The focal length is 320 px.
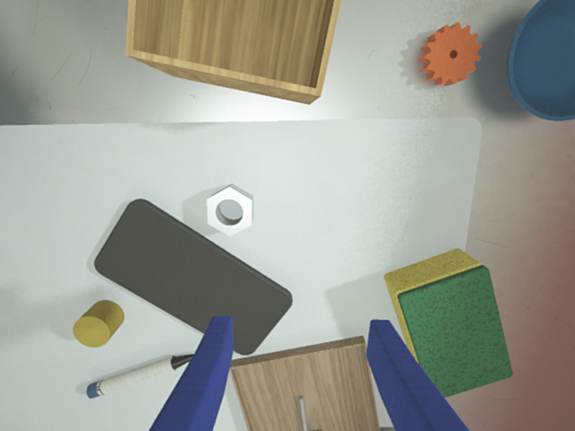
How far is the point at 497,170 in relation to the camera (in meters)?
0.245

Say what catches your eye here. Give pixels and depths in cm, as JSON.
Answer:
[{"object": "cylinder", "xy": [99, 323], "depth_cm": 24.8}, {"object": "sponge", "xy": [451, 321], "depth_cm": 23.5}, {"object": "hex key", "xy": [304, 414], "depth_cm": 29.7}, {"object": "phone", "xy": [190, 276], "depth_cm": 25.5}, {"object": "tray", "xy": [314, 377], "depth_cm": 29.1}, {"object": "nut", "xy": [225, 222], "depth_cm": 24.1}]

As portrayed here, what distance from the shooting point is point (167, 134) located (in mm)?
233

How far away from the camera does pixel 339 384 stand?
29.3cm

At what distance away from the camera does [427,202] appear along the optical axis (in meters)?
0.250

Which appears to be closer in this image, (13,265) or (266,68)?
(266,68)

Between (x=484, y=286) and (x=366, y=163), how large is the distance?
0.123 metres

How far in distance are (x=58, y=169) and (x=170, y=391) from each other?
0.709ft

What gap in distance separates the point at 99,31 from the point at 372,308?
11.57 inches

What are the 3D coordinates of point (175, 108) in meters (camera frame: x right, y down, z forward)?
(-0.081, -0.078, 0.229)

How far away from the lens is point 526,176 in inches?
9.72

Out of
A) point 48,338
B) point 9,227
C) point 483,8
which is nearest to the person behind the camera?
point 483,8

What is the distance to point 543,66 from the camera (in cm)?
22.2

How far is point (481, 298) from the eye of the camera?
0.754 ft

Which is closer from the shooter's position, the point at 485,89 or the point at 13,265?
the point at 485,89

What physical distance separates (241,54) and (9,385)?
35.6 cm

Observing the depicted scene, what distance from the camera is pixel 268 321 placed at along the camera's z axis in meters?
0.268

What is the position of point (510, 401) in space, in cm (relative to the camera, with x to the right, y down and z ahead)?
(21.7, 18.1, 30.7)
